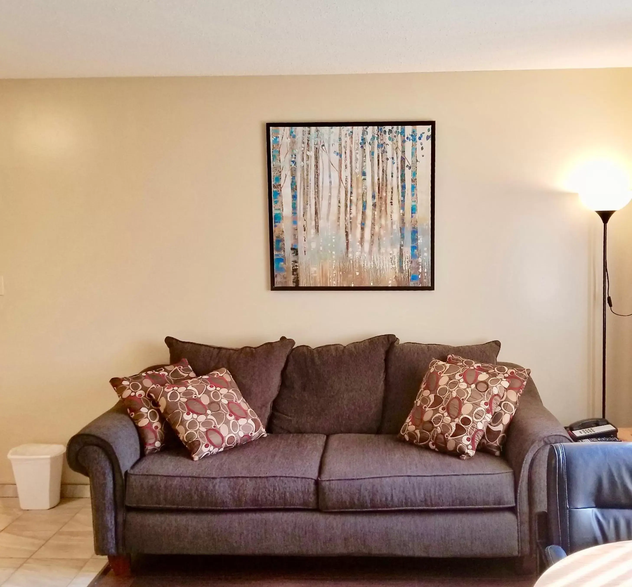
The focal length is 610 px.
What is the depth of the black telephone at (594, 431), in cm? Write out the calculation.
Edge pixels: (566, 430), (617, 429)
Actual size parallel to the image plane: about 26.1 cm
Size in the image = sqrt((617 - 566)^2 + (430 - 429)^2) = 51 px
Distance = focal length * actual size / size in the image = 610 * 26.1 / 51 = 312.2 cm
